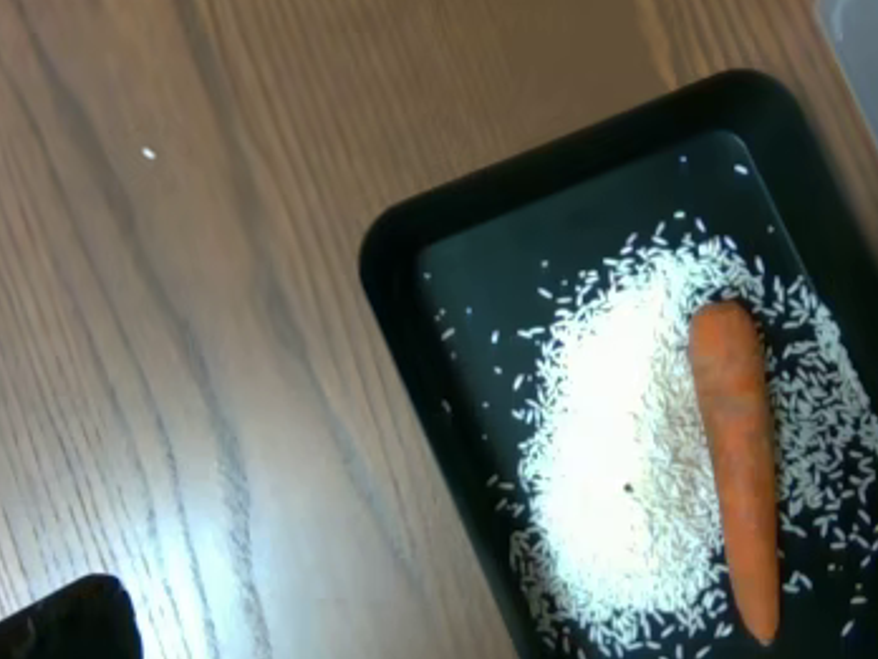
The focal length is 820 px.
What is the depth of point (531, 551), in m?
0.336
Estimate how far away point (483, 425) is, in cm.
34.2
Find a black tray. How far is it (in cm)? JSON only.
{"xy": [480, 238], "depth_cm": 35.2}
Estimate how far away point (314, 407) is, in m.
0.342
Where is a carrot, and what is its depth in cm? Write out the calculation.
Location: (727, 352)
Edges: (719, 303), (769, 640)
Apparent size = √((769 − 719)² + (640 − 303)²) = 341 px
Real size ≈ 13.8 cm
Depth = focal length × real size ÷ apparent size = 820 × 13.8 ÷ 341 = 33.2 cm
